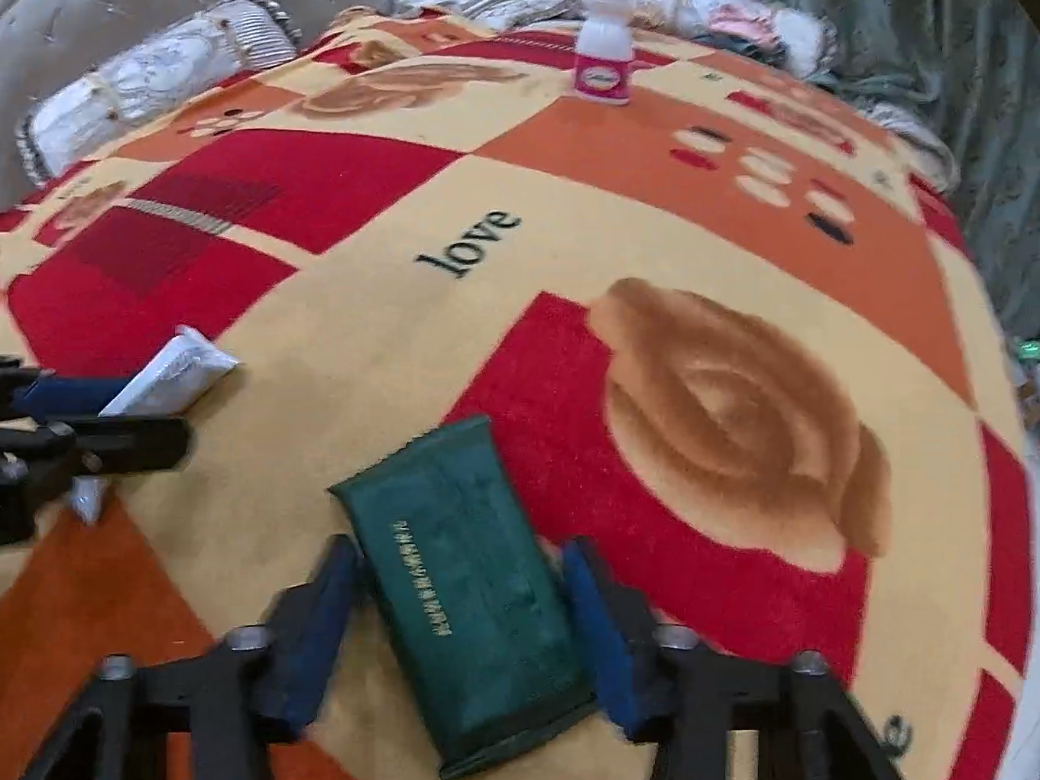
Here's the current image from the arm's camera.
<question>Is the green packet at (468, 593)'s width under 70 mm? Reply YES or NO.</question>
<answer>YES</answer>
